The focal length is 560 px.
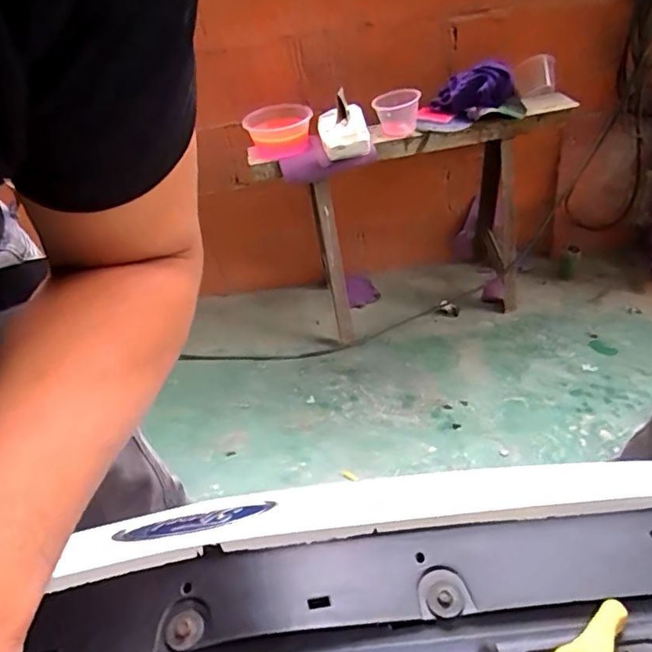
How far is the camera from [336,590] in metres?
0.327

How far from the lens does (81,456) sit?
263mm

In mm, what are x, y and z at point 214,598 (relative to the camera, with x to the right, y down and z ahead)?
(-65, 159, 331)

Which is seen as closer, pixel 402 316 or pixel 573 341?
pixel 573 341

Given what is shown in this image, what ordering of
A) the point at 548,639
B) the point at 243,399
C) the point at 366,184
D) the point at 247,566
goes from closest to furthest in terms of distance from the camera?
the point at 548,639 → the point at 247,566 → the point at 243,399 → the point at 366,184

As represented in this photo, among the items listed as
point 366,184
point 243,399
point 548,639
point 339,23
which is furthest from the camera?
point 366,184

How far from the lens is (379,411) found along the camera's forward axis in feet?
4.667

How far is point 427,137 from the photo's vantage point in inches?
52.96

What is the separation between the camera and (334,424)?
1400 mm

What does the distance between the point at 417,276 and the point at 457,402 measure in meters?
0.482

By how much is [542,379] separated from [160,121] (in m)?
1.383

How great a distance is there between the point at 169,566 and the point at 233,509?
6.0 cm

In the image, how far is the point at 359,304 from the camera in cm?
176.7

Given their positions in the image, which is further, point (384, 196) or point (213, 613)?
point (384, 196)

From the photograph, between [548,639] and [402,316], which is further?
[402,316]

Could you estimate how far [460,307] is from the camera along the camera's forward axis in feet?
5.561

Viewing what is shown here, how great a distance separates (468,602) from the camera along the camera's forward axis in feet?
1.041

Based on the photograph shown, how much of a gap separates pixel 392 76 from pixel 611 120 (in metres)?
0.608

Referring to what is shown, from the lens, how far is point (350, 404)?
1.446 meters

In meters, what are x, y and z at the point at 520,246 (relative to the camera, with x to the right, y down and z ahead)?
(0.548, -0.223, 1.563)

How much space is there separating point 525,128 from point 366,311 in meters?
0.700

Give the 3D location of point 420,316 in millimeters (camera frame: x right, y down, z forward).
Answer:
(291, -29, 1707)

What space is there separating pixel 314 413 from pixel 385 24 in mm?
974
